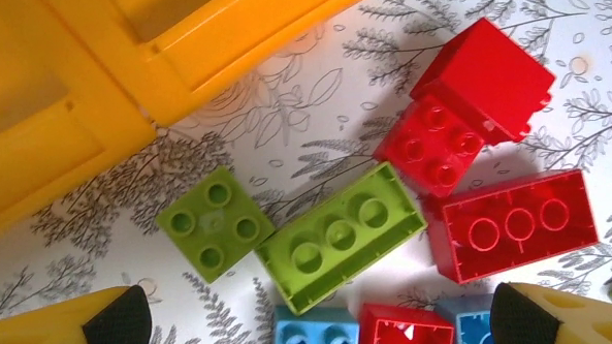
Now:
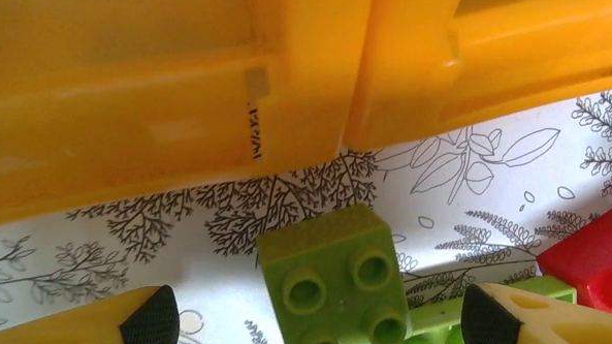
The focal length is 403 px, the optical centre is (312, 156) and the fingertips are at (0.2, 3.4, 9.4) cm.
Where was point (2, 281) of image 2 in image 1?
[21, 300]
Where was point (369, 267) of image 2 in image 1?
[219, 194]
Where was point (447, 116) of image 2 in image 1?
[195, 87]
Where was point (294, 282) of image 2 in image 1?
[172, 216]
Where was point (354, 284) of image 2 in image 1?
[209, 206]
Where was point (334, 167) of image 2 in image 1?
[197, 152]
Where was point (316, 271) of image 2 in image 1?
[185, 207]
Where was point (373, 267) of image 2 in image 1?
[221, 193]
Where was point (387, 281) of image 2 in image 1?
[229, 198]
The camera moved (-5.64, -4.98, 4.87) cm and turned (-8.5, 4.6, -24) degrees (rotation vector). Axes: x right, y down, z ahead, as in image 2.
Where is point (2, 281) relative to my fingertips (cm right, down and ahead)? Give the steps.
Match in image 1: (21, 300)
Lens distortion: small
Corrected for the turn = (21, 300) rotated by (8.5, -4.6, 24) degrees = (-48, 103)
Shift in y = 103 - 281 = -178 px
Pixels from centre = 103 - 156 = -53 px
Depth = (focal length * move down - pixels from centre * move ahead) / shift = (403 * (-4.98) - (-53) * 4.87) / (-178) = (-2006.94 - (-258.11)) / (-178) = -1748.83 / (-178) = 9.8 cm
Right of the camera = (x - centre x) * depth / focal length = (2 - 312) * 9.8 / 403 = -7.5 cm
Down from the camera = (y - centre y) * depth / focal length = (281 - 156) * 9.8 / 403 = 3.0 cm
Offset = (right, down, depth) - fingertips = (-7.5, 3.0, 9.8) - (0.2, 3.4, 9.4) = (-7.7, -0.4, 0.4) cm
Between the fingers? no
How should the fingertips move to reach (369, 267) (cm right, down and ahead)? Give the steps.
Match in image 1: (219, 194)
Lens distortion: small
Corrected for the turn = (219, 194) rotated by (8.5, -4.6, 24) degrees = (189, 87)
Shift in x = 189 - 369 = -180 px
Pixels from centre = 189 - 312 = -123 px
Depth = (focal length * move right - pixels from centre * move ahead) / shift = (403 * (-5.64) - (-123) * 4.87) / (-180) = (-2272.92 - (-599.01)) / (-180) = -1673.91 / (-180) = 9.3 cm
Right of the camera = (x - centre x) * depth / focal length = (369 - 312) * 9.3 / 403 = 1.3 cm
Down from the camera = (y - centre y) * depth / focal length = (267 - 156) * 9.3 / 403 = 2.6 cm
Offset = (right, down, depth) - fingertips = (1.3, 2.6, 9.3) - (0.2, 3.4, 9.4) = (1.1, -0.8, -0.1) cm
Between the fingers? yes
